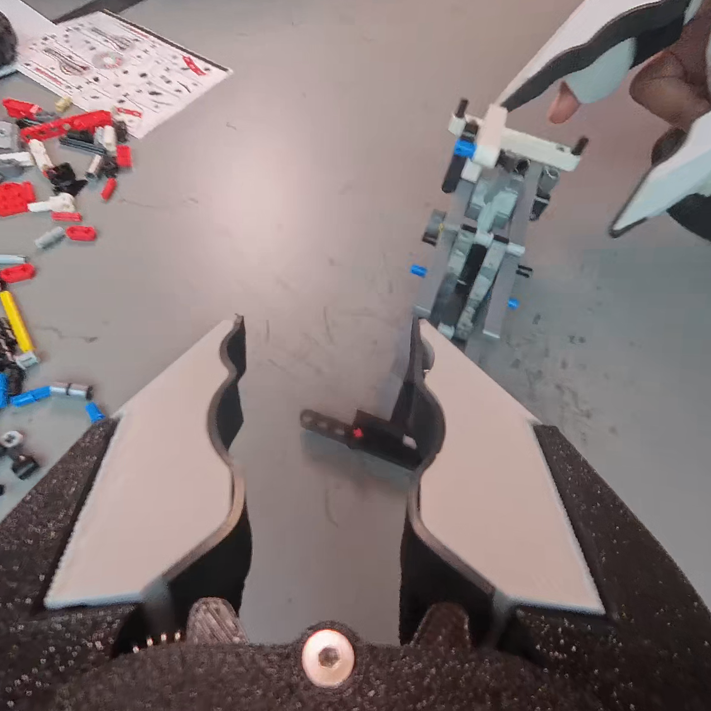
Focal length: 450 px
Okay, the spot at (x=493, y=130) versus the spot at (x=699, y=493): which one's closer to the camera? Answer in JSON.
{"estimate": "spot at (x=493, y=130)"}
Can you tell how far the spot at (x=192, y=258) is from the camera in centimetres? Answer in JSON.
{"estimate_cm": 25.6}
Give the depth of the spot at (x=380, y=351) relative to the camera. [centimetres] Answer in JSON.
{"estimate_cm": 24.1}
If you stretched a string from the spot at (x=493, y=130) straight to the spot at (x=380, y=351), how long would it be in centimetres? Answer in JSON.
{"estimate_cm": 11.2}
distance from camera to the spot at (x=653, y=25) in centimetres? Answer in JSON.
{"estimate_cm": 23.0}
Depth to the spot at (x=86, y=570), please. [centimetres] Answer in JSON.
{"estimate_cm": 6.2}
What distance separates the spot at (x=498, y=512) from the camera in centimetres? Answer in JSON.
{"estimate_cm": 7.5}
